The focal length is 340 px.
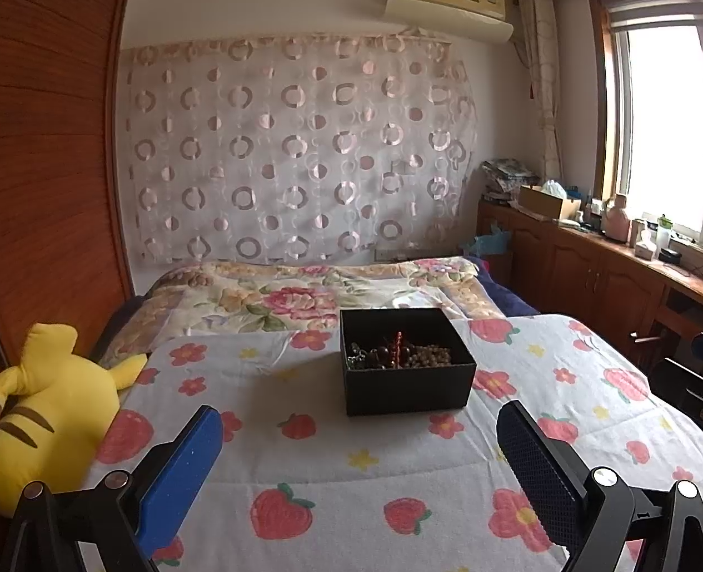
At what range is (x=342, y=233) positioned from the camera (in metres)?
2.21

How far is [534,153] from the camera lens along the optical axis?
2.03 m

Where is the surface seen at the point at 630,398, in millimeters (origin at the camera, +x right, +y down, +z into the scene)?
(356, 136, 311)

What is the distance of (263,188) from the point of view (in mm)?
2008

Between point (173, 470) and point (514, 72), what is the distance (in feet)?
9.13

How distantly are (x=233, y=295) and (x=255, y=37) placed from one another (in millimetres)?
1645

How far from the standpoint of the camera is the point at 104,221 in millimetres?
966

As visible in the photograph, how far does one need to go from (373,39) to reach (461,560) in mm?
2378

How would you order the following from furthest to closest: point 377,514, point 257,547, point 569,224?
point 569,224
point 377,514
point 257,547

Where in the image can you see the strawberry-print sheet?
(373,466)

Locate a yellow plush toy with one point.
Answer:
(50, 416)

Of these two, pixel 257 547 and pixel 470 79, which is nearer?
pixel 257 547

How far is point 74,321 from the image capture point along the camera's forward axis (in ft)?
2.51

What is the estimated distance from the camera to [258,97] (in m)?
1.79

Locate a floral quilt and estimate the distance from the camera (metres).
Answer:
[306, 294], 1.262 metres

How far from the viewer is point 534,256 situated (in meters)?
1.75

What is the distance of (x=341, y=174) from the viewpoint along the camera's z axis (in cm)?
207.2

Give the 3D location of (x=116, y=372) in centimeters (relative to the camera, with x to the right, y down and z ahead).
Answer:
(-50.5, 17.4, 59.0)

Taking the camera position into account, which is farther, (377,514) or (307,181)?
(307,181)

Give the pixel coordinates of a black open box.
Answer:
(406, 366)

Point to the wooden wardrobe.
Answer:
(28, 154)

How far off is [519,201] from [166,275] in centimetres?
195.1
